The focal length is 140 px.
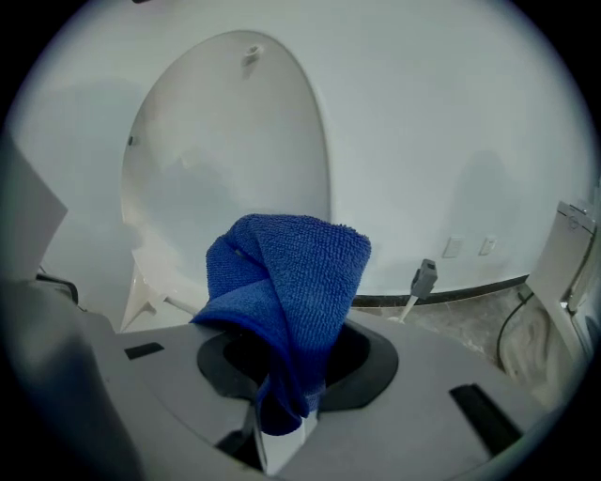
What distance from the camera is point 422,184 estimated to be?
0.337 metres

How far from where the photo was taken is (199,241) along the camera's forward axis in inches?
7.27

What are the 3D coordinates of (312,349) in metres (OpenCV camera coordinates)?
(0.006, 0.063, 0.068)

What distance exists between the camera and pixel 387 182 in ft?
1.189

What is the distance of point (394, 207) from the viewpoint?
0.390m

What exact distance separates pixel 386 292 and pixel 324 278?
2.115 feet

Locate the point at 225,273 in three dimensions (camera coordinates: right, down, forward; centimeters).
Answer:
(-5.9, 2.8, 10.1)

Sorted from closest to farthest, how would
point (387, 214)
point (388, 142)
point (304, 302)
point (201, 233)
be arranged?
point (304, 302) < point (201, 233) < point (388, 142) < point (387, 214)

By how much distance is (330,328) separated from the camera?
66 millimetres

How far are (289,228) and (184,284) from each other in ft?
0.828

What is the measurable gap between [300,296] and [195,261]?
209 millimetres

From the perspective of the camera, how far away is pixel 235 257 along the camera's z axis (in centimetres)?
10.3

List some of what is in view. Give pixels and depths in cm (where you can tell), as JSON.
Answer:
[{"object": "wall valve", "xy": [423, 277], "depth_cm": 29.7}, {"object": "lid", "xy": [226, 160]}, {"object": "cloth", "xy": [291, 281], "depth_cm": 7.4}]

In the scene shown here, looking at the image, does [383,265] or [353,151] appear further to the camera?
[383,265]

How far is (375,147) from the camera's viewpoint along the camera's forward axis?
319 millimetres

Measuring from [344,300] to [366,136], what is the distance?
41.1 cm

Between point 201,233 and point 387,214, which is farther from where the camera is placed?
point 387,214

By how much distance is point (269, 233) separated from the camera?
8.9 cm
